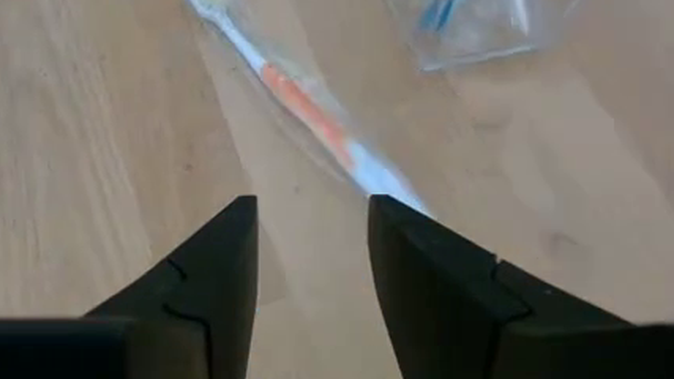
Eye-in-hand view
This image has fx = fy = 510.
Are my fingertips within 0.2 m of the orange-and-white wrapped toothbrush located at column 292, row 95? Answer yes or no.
Yes.
